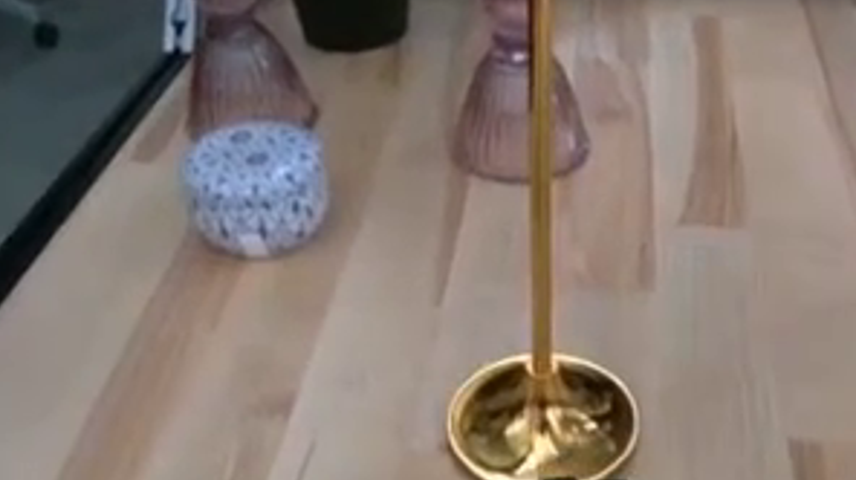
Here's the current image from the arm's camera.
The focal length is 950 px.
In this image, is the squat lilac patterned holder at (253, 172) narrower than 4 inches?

Yes

